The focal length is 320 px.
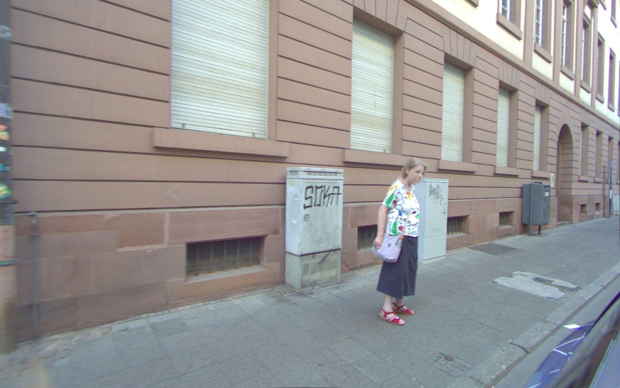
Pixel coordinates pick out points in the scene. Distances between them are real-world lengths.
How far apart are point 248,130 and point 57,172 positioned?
2.09 metres

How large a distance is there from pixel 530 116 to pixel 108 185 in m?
11.0

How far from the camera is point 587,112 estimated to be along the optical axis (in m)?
13.5

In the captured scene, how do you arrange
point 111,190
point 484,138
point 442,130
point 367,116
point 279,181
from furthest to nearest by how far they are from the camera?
point 484,138 → point 442,130 → point 367,116 → point 279,181 → point 111,190

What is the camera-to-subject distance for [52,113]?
2.81 meters

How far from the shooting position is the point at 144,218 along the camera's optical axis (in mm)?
3218

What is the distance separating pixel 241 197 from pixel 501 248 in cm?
622

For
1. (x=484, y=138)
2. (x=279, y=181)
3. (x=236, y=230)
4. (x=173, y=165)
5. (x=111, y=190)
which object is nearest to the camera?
(x=111, y=190)

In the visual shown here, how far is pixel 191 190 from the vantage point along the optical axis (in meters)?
3.54

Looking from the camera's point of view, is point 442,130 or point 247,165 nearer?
point 247,165

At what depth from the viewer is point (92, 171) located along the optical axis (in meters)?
2.98

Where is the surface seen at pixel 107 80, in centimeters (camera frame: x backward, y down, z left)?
(-305, -100, 189)

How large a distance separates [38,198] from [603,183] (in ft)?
69.0

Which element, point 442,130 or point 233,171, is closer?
point 233,171

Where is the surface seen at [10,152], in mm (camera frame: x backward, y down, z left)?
(-2495, -283, 2297)

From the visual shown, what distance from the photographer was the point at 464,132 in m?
7.65

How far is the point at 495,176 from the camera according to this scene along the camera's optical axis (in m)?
8.19

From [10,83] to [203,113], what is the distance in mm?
1713

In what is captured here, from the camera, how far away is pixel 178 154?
11.4 feet

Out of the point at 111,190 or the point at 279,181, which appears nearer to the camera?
the point at 111,190

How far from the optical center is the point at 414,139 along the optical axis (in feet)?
20.1

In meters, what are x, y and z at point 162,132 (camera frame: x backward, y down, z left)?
(-3.30, -0.57, 1.48)

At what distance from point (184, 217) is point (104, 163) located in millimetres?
911
